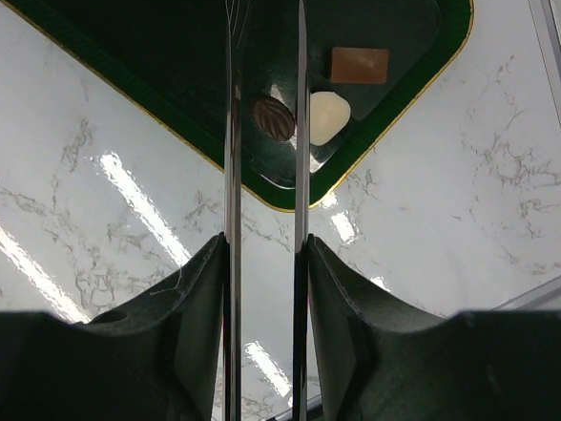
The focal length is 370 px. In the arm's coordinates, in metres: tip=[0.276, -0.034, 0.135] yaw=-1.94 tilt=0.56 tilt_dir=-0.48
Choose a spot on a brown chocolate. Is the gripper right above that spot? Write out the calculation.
Brown chocolate: at (355, 65)
Going straight down, the gripper lands at: (255, 171)
Error right in the image ≈ 0.064 m
Error up in the image ≈ 0.070 m
Image right, in the arm's axes = (cos(yaw), sin(yaw)) = (cos(-1.94), sin(-1.94)) = (-0.361, -0.933)
Image up, in the arm's axes = (-sin(yaw), cos(yaw)) = (0.933, -0.361)
Move = error right × image right + error up × image up = 0.064 × (-0.361, -0.933) + 0.070 × (0.933, -0.361) = (0.042, -0.085) m
Goal = tip + move = (0.276, -0.034) + (0.042, -0.085) = (0.318, -0.119) m
Length of the move = √(0.042² + (-0.085)²) = 0.095 m
Lined up (within 0.02 m)? 0.095 ≥ 0.02, so no
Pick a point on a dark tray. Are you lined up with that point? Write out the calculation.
Dark tray: at (145, 24)
Going straight down, the gripper lands at: (255, 171)
Error right in the image ≈ -0.065 m
Error up in the image ≈ 0.096 m
Image right, in the arm's axes = (cos(yaw), sin(yaw)) = (cos(-1.94), sin(-1.94)) = (-0.361, -0.933)
Image up, in the arm's axes = (-sin(yaw), cos(yaw)) = (0.933, -0.361)
Move = error right × image right + error up × image up = -0.065 × (-0.361, -0.933) + 0.096 × (0.933, -0.361) = (0.113, 0.026) m
Goal = tip + move = (0.276, -0.034) + (0.113, 0.026) = (0.389, -0.008) m
Length of the move = √(0.113² + 0.026²) = 0.116 m
Lined up (within 0.02 m)? 0.116 ≥ 0.02, so no
